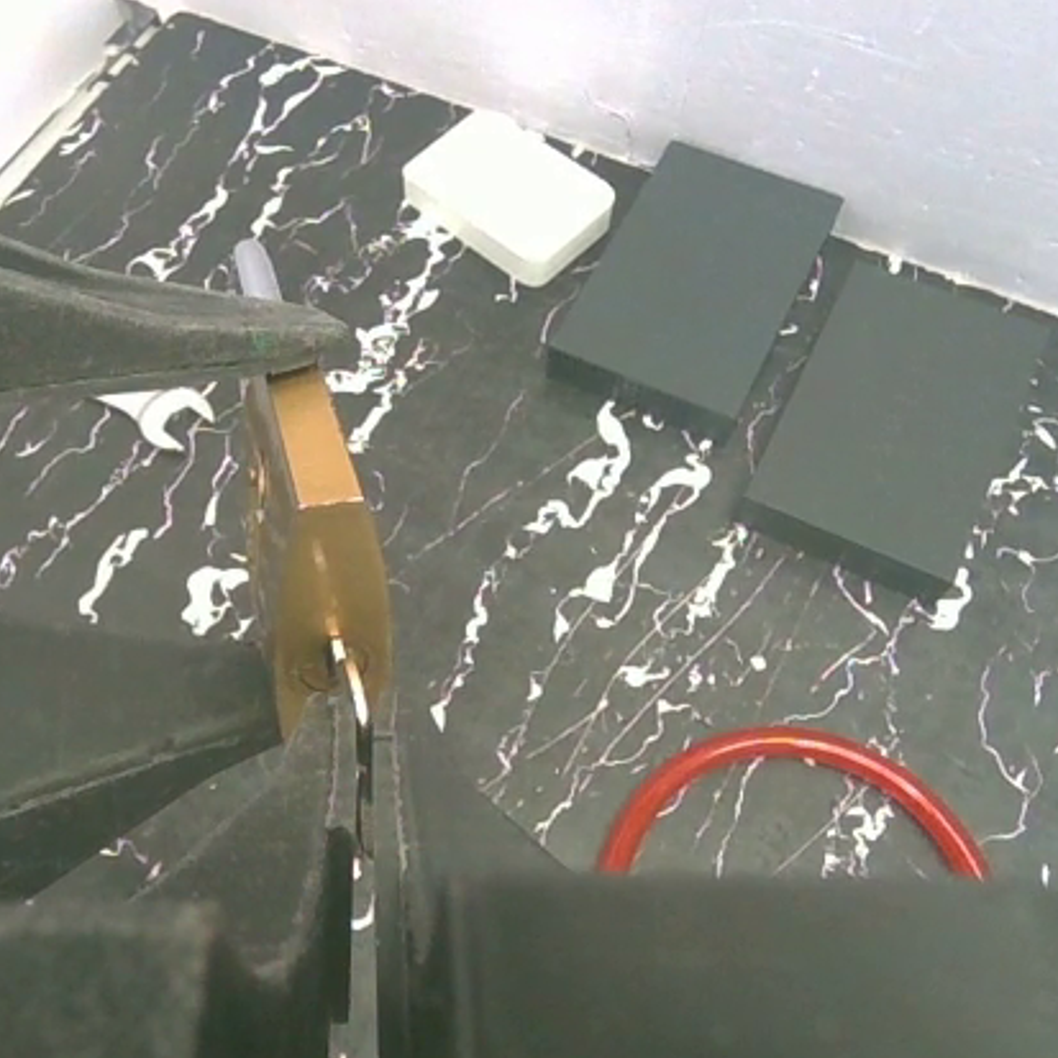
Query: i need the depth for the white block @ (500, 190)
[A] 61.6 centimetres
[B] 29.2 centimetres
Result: [A]
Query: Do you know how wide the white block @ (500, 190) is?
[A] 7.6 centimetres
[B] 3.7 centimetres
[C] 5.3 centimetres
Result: [A]
